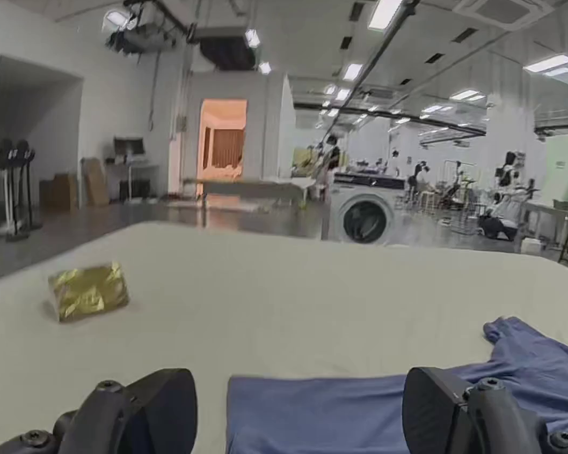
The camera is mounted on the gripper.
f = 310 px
> Let me know the depth of pixel x=363, y=223. (in meters) Format: JSON
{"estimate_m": 2.37}
> Range to pixel x=348, y=252, in meters? Format: JSON
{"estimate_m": 1.07}
> Camera-to-pixel x=52, y=102 range, in meters? Format: JSON
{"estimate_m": 4.28}
> Camera-to-pixel x=435, y=253 range, in meters? Format: JSON
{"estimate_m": 1.13}
> how far away is pixel x=363, y=223 from pixel x=435, y=253
(in meters) Format: JSON
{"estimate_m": 1.25}
> Depth comparison between pixel x=290, y=361 and pixel x=434, y=133: which is farther? Format: JSON
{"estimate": "pixel x=434, y=133"}
> Pixel x=278, y=130 is how far from the camera, in meters? Format: JSON
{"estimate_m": 6.98}
